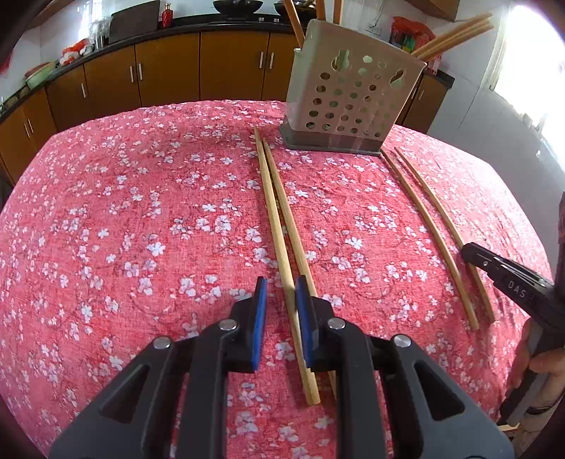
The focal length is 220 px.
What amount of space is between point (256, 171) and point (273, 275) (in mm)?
106

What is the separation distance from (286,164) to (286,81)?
122.8cm

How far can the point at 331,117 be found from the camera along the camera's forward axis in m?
0.204

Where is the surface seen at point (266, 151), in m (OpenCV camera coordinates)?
(-0.016, -0.082, 0.215)

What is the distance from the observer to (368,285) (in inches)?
5.75

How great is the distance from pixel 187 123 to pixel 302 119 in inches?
5.95

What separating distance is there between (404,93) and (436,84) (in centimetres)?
183.6

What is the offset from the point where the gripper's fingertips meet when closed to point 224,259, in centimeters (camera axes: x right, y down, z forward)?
(-3.8, -1.5, 1.1)

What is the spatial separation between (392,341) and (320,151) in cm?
21.9

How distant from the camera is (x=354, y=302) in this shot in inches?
5.37

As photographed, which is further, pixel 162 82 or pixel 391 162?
pixel 162 82

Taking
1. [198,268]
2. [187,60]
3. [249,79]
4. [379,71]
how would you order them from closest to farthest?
[198,268], [379,71], [187,60], [249,79]

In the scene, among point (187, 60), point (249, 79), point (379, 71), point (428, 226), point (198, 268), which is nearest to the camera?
point (198, 268)

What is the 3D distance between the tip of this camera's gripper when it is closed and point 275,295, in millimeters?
7

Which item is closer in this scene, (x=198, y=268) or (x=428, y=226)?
(x=198, y=268)

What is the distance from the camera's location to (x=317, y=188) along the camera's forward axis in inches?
7.68

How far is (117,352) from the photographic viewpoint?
0.089 m

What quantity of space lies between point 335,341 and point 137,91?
4.860 feet

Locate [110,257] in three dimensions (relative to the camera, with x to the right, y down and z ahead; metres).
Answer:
(-0.128, 0.020, 0.124)

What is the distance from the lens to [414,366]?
0.052m

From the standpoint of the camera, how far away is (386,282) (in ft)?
0.491

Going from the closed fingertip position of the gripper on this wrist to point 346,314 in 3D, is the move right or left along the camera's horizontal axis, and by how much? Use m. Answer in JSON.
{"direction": "right", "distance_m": 0.042}

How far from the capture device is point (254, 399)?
0.092 meters

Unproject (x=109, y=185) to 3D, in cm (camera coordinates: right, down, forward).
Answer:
(-17.1, -4.5, 16.2)

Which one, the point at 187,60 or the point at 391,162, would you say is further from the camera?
the point at 187,60

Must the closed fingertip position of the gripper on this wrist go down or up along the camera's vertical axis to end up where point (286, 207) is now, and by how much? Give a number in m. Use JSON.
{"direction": "up", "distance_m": 0.053}

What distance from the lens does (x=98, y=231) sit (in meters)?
0.133
